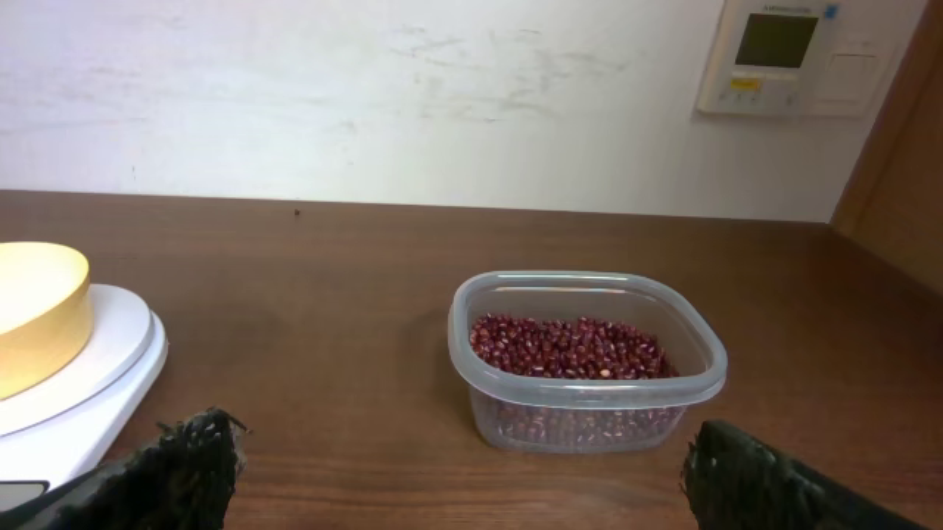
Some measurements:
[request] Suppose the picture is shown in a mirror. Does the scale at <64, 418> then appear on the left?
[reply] no
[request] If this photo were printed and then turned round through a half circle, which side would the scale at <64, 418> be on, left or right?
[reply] right
